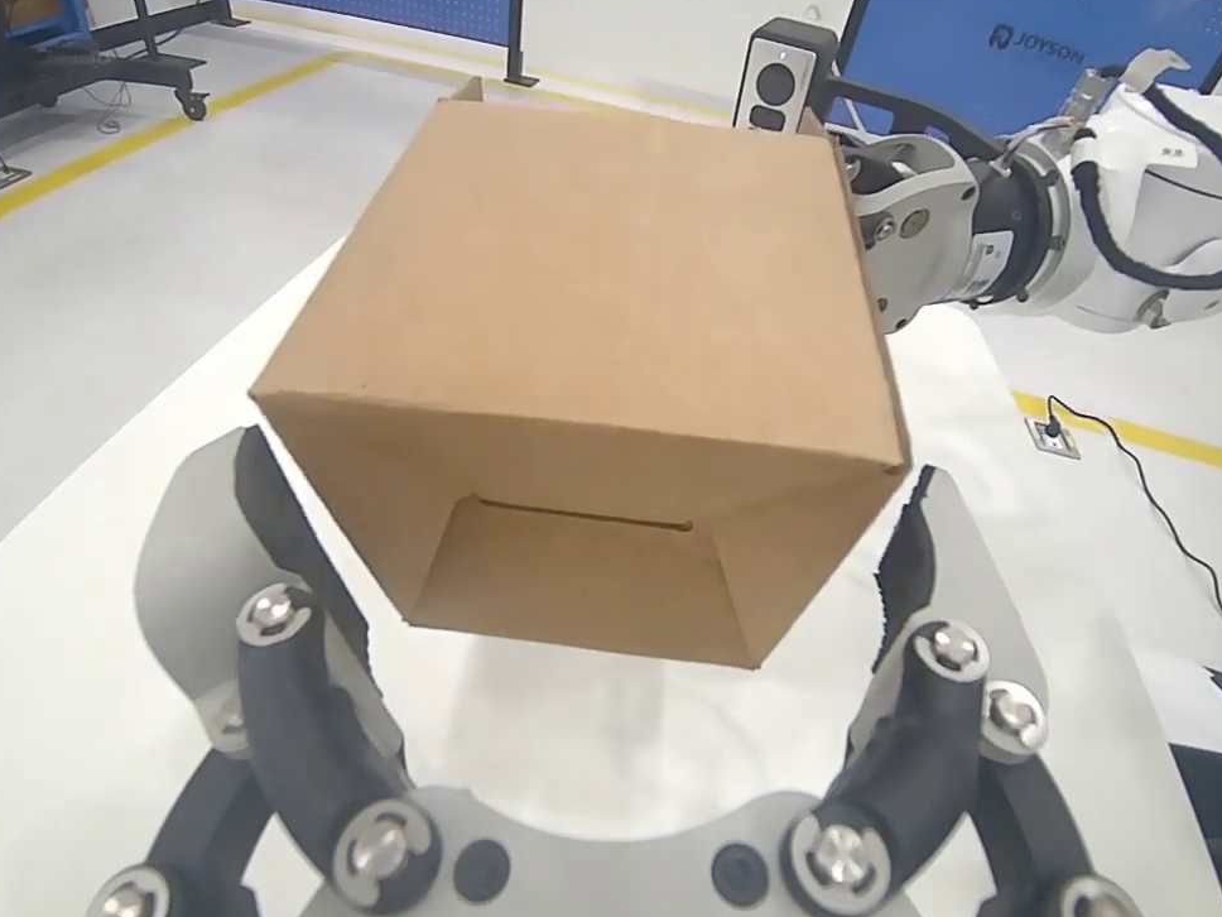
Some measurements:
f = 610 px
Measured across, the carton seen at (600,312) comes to 8.2 cm.
